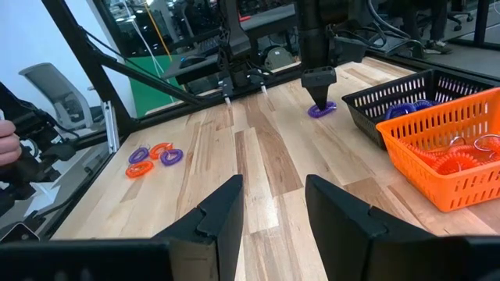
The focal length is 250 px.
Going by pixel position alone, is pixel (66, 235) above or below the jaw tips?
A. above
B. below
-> B.
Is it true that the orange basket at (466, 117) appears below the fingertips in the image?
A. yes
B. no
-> B.
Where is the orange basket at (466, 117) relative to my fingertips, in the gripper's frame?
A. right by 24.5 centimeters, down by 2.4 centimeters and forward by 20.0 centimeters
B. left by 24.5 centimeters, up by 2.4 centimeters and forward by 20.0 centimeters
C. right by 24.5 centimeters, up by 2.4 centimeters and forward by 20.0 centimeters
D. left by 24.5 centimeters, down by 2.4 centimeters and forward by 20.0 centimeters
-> A.
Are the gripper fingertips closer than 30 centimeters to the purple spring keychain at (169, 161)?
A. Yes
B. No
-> B.
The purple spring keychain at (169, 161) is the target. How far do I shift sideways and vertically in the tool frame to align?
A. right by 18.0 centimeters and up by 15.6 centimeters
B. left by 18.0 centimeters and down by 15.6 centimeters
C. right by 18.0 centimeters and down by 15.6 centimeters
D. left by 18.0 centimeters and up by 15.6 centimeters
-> B.
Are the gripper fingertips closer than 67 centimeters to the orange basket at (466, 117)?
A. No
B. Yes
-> B.
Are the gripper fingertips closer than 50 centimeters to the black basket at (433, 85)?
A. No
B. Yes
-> B.
